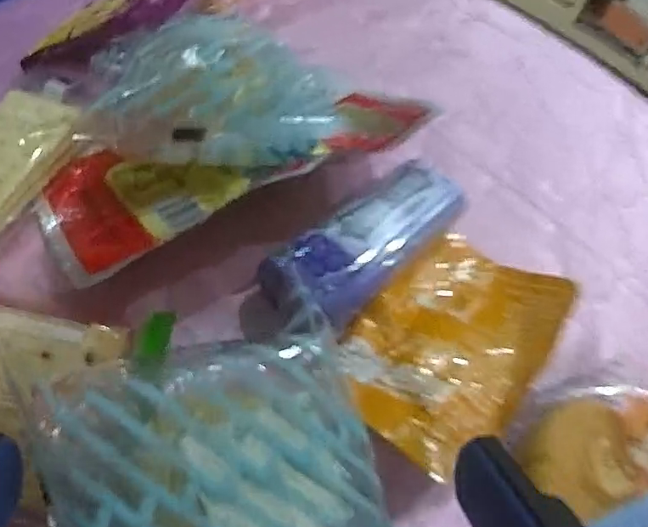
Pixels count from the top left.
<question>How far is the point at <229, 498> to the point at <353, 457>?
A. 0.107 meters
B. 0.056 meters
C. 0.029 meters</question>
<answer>C</answer>
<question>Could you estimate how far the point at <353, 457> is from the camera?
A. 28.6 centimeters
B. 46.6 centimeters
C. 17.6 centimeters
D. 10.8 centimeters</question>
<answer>D</answer>
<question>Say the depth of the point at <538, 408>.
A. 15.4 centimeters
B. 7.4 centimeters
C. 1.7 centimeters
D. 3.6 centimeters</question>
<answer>A</answer>
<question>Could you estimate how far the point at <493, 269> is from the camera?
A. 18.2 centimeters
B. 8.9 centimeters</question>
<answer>A</answer>
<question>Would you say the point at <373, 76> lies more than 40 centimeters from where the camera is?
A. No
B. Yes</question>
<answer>A</answer>
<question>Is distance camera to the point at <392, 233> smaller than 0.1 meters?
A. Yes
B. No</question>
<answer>B</answer>
